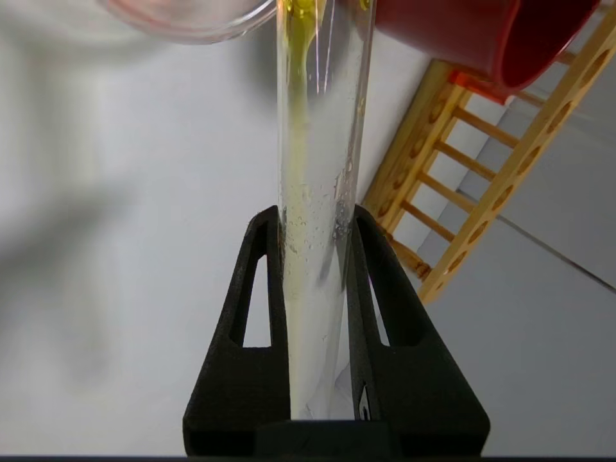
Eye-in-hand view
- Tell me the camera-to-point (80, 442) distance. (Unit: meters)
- 0.272 meters.
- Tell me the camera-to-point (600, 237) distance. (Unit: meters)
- 0.439 meters.
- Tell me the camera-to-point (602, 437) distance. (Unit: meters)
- 0.471 meters.
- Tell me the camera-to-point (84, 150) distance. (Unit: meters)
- 0.152 meters.
